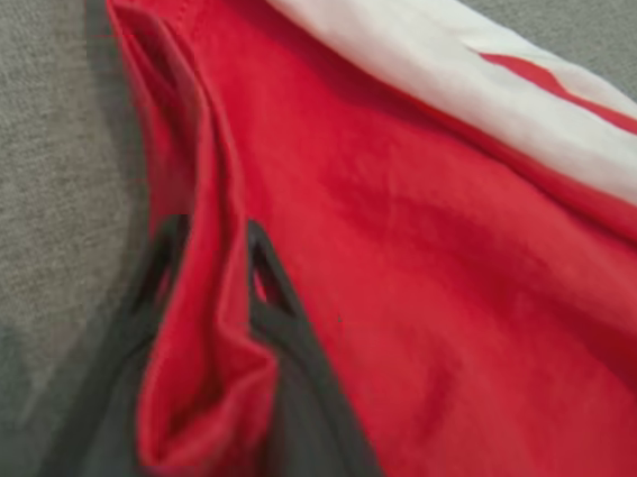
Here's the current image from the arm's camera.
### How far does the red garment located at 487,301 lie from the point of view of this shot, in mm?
132mm, roughly.

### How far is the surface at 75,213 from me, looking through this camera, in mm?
It's 92mm away.

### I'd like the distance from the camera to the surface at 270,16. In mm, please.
127mm from the camera.

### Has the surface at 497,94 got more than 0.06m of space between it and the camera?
Yes

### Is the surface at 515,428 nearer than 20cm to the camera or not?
Yes

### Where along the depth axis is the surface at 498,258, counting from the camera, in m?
Somewhere near 0.131m.

